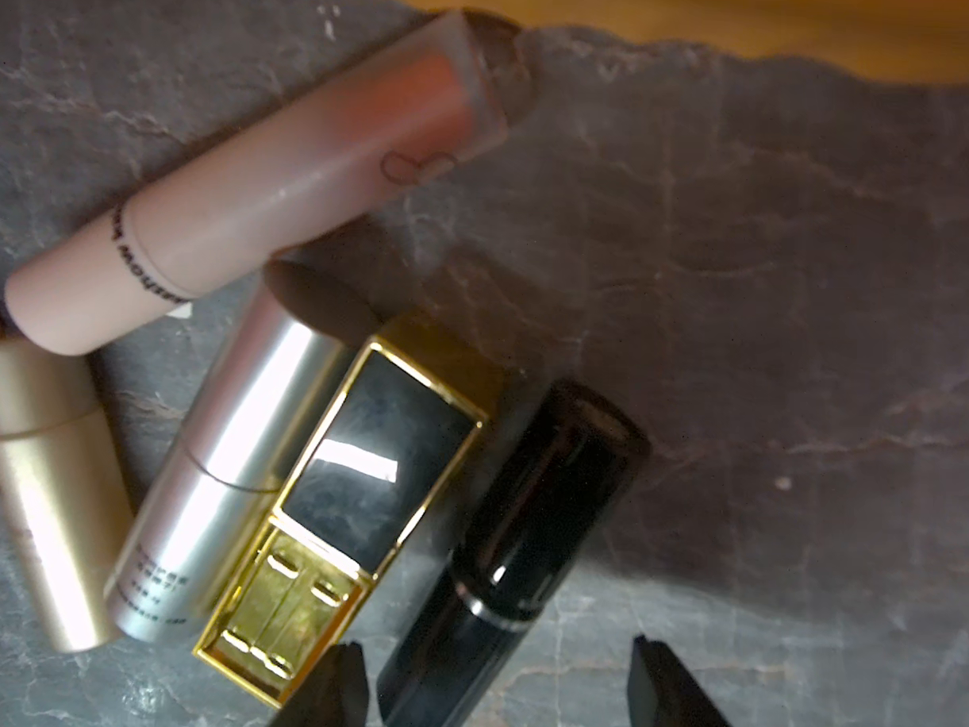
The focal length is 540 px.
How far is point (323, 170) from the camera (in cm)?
8.3
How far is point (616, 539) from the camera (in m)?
0.11
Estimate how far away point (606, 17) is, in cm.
8.5
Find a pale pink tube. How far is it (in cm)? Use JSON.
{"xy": [409, 113], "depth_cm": 7.9}
